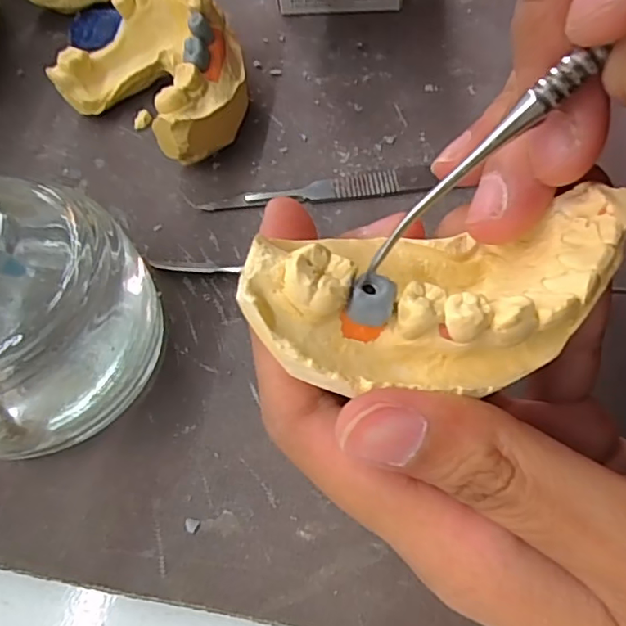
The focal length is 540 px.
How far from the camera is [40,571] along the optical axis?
0.140 meters

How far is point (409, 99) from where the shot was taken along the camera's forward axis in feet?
0.737

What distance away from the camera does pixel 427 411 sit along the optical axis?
0.086 m

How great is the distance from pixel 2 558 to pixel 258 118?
0.569 feet

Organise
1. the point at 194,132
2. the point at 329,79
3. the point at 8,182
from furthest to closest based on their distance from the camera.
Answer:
the point at 329,79, the point at 194,132, the point at 8,182

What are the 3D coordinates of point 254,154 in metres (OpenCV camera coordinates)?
(-0.022, -0.061, 0.216)

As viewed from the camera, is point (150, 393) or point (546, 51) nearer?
point (546, 51)

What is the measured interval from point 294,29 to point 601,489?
0.770 ft

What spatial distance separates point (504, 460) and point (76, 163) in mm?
199

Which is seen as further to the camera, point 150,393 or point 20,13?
point 20,13

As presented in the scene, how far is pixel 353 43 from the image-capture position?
0.797ft

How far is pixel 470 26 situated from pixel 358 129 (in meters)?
0.080

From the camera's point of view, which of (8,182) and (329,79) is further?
(329,79)

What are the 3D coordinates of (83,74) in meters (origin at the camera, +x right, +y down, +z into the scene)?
(-0.087, -0.091, 0.222)

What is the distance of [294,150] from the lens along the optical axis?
0.708ft

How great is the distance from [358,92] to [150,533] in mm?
183

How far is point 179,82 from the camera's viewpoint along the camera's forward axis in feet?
0.646

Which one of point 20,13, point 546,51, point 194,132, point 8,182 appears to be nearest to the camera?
point 546,51

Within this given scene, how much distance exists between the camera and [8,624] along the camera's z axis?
141mm

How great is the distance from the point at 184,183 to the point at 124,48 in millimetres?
63

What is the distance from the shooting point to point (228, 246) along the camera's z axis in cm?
19.4

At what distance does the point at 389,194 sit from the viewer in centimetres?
19.9

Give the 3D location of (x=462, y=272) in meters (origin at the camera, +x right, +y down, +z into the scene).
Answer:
(0.028, -0.008, 0.099)
